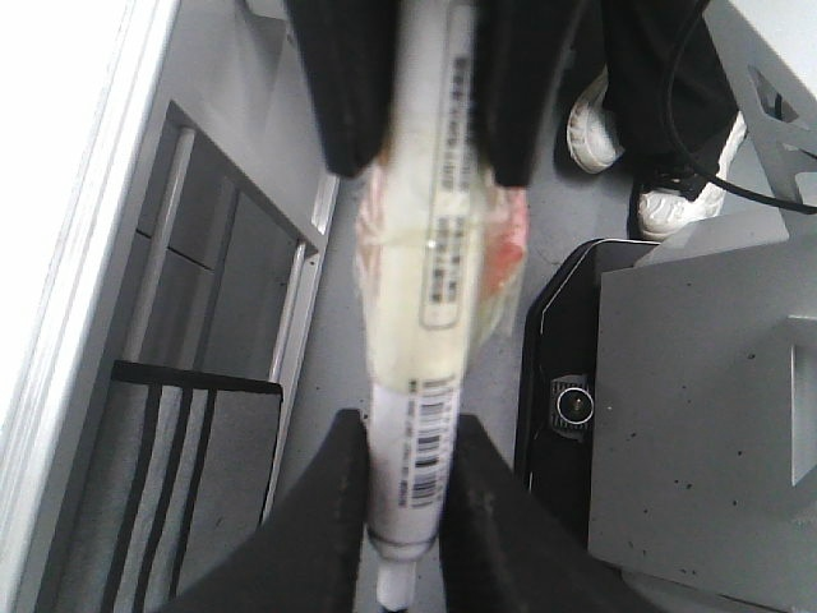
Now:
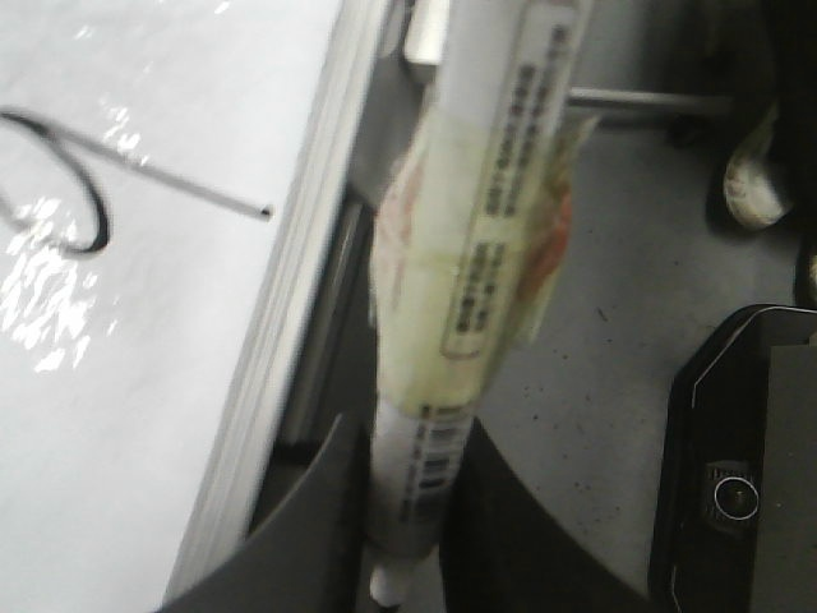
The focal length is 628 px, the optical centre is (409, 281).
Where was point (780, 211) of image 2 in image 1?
[613, 154]
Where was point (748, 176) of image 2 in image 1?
[586, 124]
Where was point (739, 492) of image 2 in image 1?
[578, 400]
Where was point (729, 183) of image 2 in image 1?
[571, 130]
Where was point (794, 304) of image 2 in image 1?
[627, 237]
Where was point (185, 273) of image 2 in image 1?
out of view
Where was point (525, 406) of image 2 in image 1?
hidden
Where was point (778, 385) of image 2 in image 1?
[606, 305]
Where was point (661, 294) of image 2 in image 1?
hidden
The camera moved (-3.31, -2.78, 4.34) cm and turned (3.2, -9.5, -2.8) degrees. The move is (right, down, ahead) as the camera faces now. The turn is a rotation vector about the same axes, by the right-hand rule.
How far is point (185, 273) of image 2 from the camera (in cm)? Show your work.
Match in image 1: out of view, so can't triangulate
Depth by eye ≈ 21.5 cm
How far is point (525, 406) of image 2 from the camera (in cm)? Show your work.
Match in image 1: hidden, so can't triangulate
Depth by eye ≈ 102.5 cm
